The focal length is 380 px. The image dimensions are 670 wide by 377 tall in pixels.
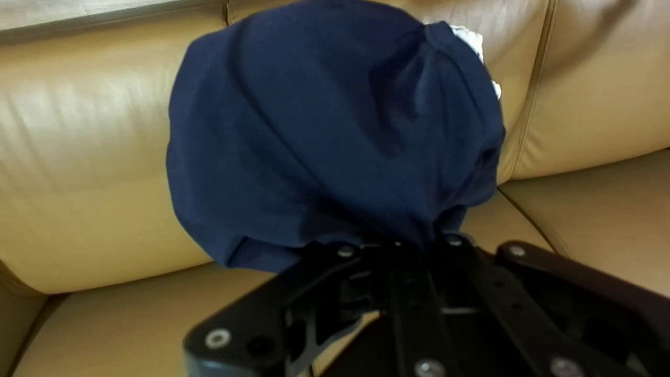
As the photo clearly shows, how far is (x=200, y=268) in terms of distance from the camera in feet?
3.035

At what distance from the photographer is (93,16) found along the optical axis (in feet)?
2.223

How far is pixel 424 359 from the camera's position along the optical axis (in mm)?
71

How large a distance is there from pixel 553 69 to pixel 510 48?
0.119 meters

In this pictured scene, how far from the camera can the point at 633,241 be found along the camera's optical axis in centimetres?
85.2

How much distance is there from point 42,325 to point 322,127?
3.507 feet

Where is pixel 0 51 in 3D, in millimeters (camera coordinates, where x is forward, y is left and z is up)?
(613, 537, 220)

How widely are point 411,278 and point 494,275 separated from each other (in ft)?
0.074

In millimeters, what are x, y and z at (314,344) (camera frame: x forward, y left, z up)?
(112, 7, -45)

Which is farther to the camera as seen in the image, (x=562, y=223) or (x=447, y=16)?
(x=562, y=223)

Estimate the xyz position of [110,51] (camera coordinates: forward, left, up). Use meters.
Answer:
(0.620, 0.365, 0.222)

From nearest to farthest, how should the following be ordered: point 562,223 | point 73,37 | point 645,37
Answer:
point 73,37 < point 645,37 < point 562,223

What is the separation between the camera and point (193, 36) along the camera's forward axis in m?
0.632

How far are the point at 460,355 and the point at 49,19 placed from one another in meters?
0.862

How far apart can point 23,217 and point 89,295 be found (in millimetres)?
275

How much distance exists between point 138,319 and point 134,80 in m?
0.527

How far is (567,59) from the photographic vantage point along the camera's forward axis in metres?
0.786

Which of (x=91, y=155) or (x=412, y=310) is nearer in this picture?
(x=412, y=310)

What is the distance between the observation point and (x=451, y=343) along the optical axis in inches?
2.97

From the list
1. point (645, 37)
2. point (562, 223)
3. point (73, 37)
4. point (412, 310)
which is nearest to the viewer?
point (412, 310)

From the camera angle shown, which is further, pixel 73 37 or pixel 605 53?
pixel 605 53

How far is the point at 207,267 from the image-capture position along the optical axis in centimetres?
92.4

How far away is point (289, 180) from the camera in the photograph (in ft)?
0.423
